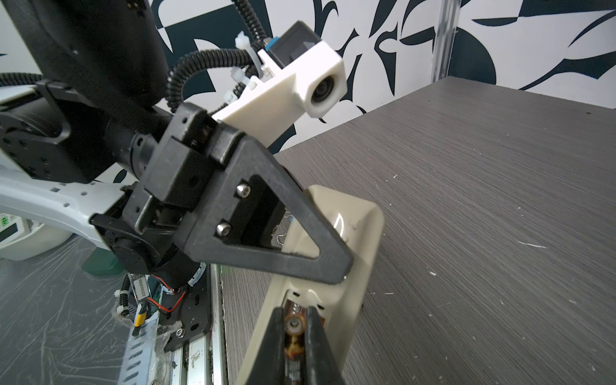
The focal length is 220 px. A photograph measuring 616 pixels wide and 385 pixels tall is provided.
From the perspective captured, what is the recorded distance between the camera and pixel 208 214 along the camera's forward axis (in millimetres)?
109

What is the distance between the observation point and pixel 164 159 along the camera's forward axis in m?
0.102

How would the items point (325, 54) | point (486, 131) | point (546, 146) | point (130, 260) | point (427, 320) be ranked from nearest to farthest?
point (325, 54) < point (427, 320) < point (130, 260) < point (546, 146) < point (486, 131)

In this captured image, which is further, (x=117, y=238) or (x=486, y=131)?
(x=486, y=131)

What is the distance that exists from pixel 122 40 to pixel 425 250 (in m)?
0.343

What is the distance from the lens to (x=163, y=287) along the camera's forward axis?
31.9 centimetres

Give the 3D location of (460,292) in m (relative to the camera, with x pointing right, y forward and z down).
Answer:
(0.183, 0.236, 0.100)

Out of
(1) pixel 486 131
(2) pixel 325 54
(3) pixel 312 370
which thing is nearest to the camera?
(3) pixel 312 370

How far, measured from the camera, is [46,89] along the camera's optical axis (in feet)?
0.454

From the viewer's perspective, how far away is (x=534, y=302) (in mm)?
215

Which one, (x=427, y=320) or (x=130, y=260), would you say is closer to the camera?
(x=427, y=320)

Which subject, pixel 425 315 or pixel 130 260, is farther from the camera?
pixel 130 260

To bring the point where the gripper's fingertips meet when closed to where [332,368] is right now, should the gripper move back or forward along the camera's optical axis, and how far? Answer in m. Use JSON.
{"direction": "back", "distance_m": 0.033}

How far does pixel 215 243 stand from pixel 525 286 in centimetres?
31.1

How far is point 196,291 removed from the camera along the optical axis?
31.1cm

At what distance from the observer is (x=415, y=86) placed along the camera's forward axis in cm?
67.6

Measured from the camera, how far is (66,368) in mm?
284

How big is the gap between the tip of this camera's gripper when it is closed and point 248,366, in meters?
0.044

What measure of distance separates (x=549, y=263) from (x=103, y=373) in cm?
53.4

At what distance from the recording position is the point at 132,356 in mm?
275

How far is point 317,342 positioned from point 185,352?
0.282 meters

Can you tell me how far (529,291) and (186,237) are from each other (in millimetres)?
325

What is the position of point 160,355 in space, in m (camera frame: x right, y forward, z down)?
(-0.162, 0.264, 0.184)

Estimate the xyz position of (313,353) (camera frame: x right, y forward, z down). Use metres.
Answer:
(0.006, 0.066, 0.046)

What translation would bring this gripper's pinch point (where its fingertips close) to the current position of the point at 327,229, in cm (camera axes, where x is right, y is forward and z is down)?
(1.7, 0.9, -3.5)

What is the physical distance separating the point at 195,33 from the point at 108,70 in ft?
1.368

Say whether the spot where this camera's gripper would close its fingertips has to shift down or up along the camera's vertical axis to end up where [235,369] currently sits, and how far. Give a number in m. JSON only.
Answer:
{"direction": "down", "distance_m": 0.132}
